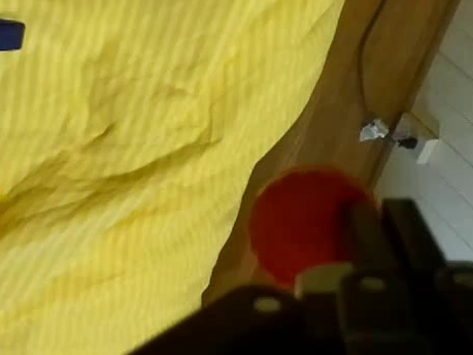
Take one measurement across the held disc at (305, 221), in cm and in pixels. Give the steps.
Real span ~ 3.0 cm
Edge pixels: (250, 246), (369, 194)
Apparent span = sqrt((369 - 250)**2 + (246 - 194)**2) = 130 px
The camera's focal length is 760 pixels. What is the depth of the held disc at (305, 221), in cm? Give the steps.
Depth = focal length * real span / apparent span = 760 * 3.0 / 130 = 17.5 cm
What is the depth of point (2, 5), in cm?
41.7
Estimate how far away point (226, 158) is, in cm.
51.5
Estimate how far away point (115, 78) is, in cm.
46.6
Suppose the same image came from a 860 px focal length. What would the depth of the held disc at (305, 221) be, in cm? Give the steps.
Depth = focal length * real span / apparent span = 860 * 3.0 / 130 = 19.8 cm
